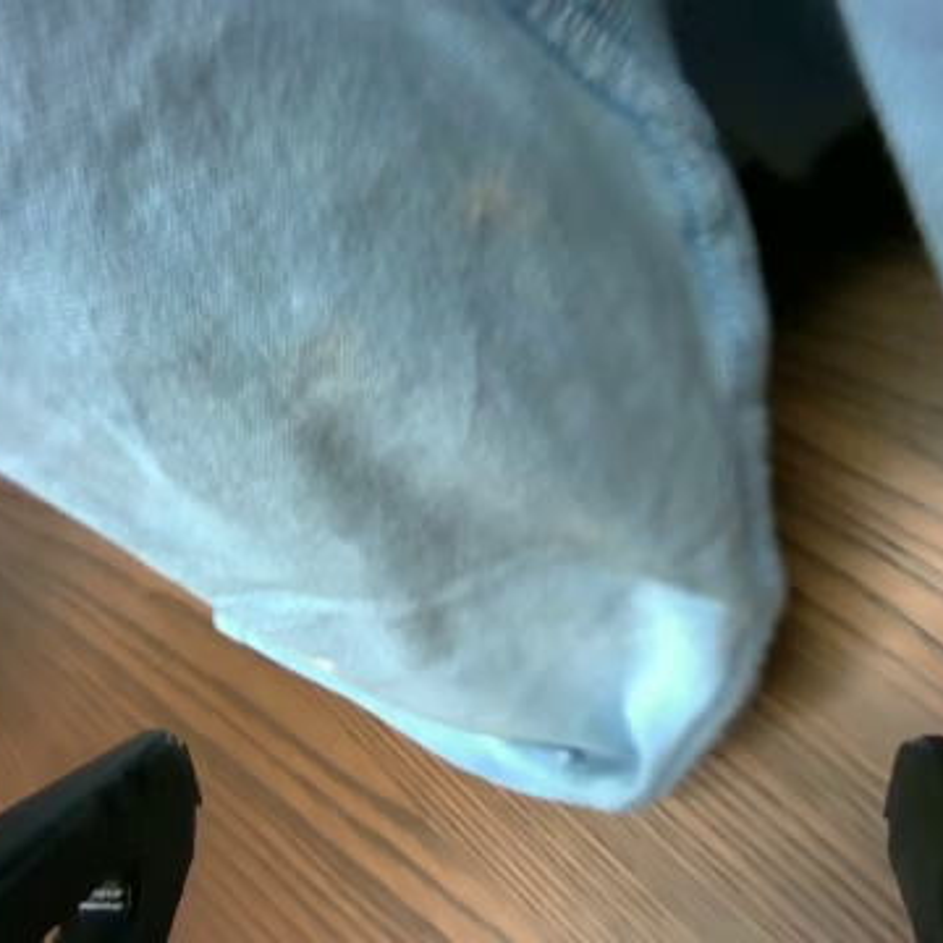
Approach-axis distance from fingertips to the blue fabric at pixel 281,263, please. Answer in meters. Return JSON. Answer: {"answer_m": 0.036}
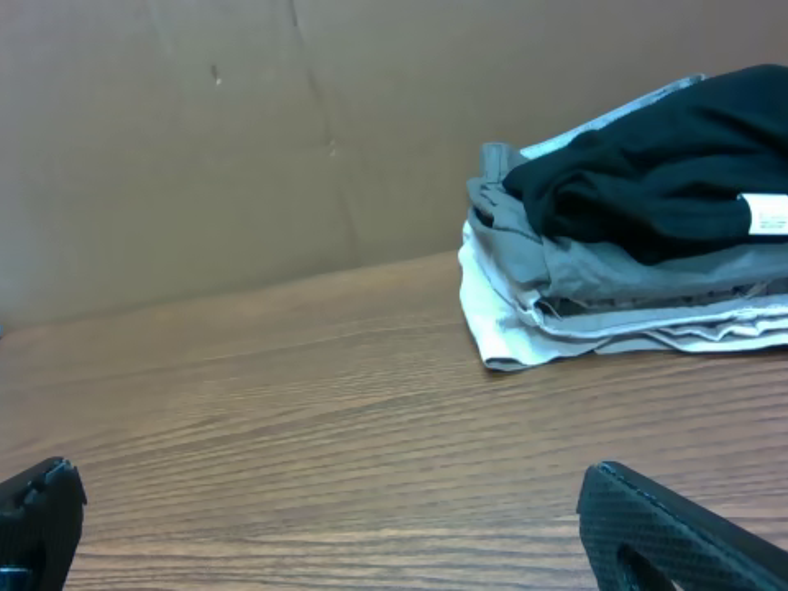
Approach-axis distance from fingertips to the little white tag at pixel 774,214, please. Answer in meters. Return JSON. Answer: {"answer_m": 0.267}
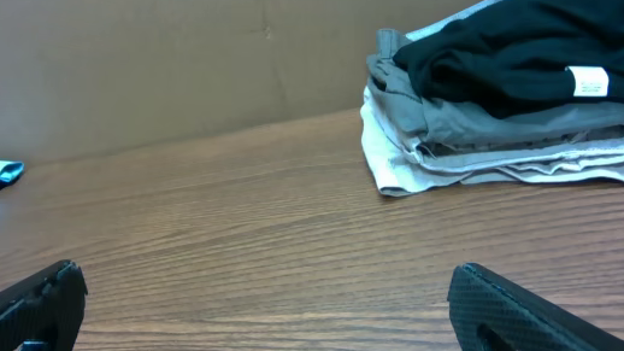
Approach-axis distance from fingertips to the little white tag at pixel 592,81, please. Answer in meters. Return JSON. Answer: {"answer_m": 0.267}
